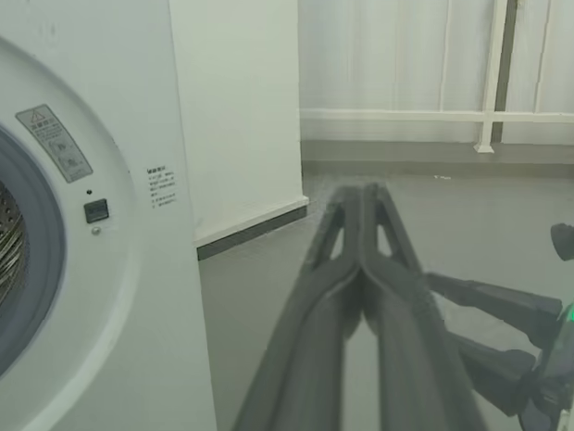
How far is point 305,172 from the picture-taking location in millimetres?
1905

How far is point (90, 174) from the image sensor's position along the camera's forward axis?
51.2cm

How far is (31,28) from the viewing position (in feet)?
1.377

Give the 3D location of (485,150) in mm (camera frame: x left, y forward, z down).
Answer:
(-858, 1856, -277)

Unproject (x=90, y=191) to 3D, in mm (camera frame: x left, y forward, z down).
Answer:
(201, 519, -27)

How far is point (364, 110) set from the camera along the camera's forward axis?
196.8cm

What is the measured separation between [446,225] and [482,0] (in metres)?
0.945

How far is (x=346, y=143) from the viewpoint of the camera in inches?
80.93

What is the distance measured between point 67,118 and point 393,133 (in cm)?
168.3

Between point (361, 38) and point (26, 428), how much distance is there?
5.520ft

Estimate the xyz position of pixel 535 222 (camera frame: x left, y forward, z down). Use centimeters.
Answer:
(-80.3, 137.2, 3.3)

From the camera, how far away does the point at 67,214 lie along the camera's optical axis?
515 mm

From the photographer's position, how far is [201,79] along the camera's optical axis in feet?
3.849

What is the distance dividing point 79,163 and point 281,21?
0.917m

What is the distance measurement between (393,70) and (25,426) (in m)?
1.701

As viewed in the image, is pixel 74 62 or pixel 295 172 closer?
pixel 74 62

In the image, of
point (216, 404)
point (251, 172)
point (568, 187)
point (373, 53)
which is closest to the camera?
point (216, 404)

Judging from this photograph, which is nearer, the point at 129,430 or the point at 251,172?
the point at 129,430

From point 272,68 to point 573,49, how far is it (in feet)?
4.192

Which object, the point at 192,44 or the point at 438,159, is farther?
the point at 438,159

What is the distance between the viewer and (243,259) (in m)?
1.339

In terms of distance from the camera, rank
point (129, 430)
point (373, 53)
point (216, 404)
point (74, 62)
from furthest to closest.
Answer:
point (373, 53) > point (216, 404) > point (129, 430) > point (74, 62)

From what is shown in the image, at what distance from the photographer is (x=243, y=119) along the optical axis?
1293 mm
